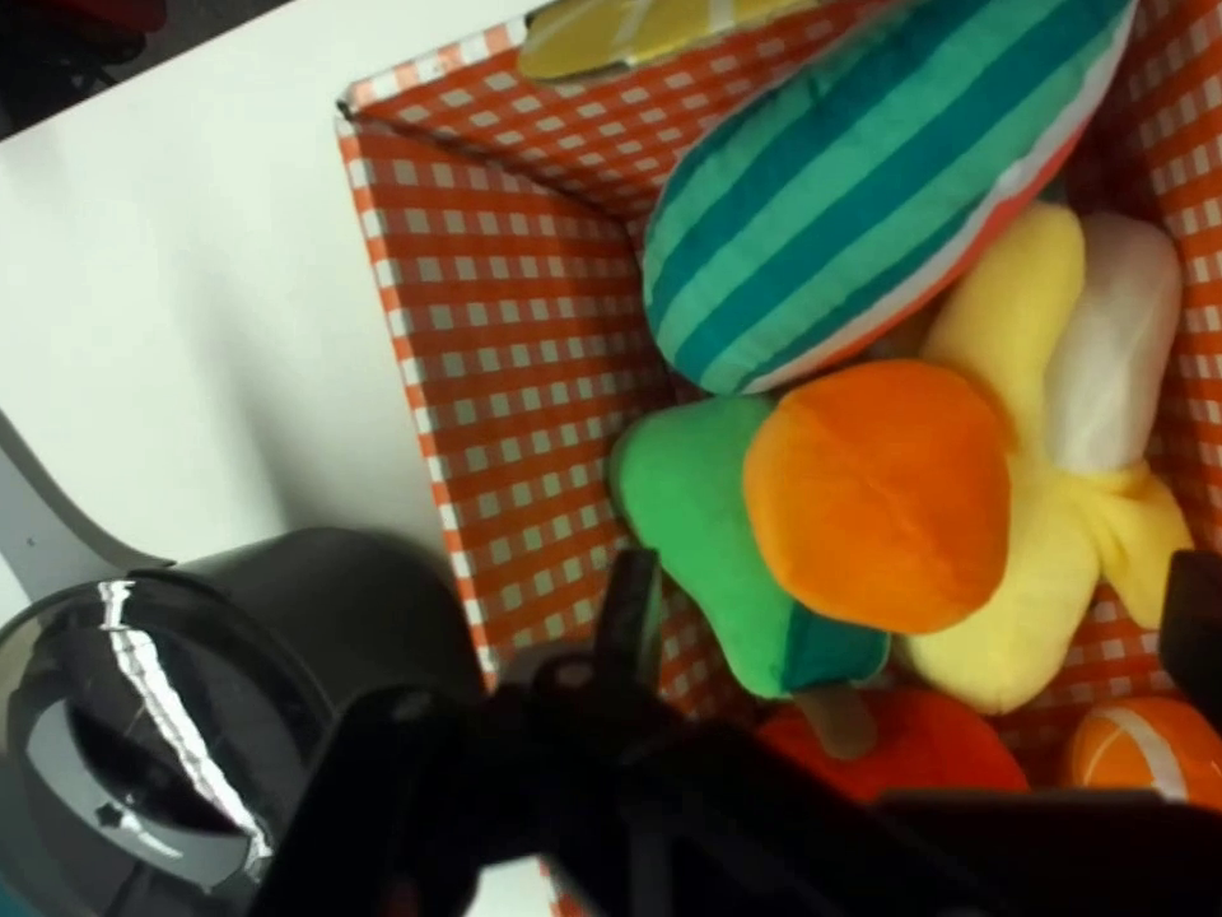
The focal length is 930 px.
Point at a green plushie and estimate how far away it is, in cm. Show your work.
Pixel: (704, 535)
Opposite edges: (671, 408), (809, 688)
Apparent size = sqrt((809 - 671)^2 + (688 - 408)^2) = 312 px
Real size ≈ 7.4 cm
Distance from the camera = focal length * real size / apparent size = 930 * 7.4 / 312 = 22.1 cm
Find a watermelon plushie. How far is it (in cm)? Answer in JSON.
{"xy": [877, 192], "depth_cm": 15.1}
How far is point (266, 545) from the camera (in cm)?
28.8
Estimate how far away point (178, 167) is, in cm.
31.9
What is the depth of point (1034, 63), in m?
0.143
